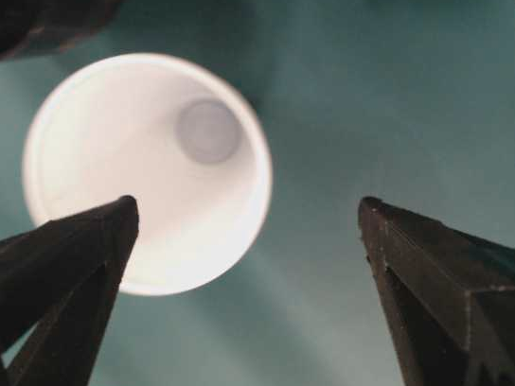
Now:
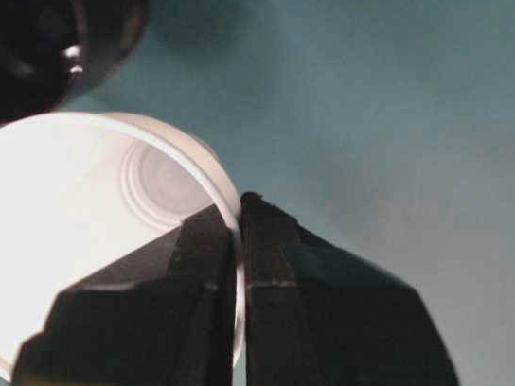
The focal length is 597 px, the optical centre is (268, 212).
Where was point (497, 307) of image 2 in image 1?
hidden
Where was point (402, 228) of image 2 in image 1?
hidden
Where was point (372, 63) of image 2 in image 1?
[337, 39]
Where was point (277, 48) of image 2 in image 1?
[242, 21]
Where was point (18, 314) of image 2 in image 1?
out of view
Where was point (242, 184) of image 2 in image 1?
hidden
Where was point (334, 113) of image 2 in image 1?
[297, 90]
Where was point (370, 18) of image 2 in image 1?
out of view
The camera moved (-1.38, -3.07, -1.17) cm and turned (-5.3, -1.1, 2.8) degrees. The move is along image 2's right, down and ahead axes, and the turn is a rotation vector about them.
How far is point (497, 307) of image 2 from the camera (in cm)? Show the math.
In image 1: hidden, so can't triangulate
Depth by eye ≈ 26.9 cm
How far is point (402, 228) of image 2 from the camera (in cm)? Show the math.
In image 1: hidden, so can't triangulate
Depth by eye ≈ 26.1 cm
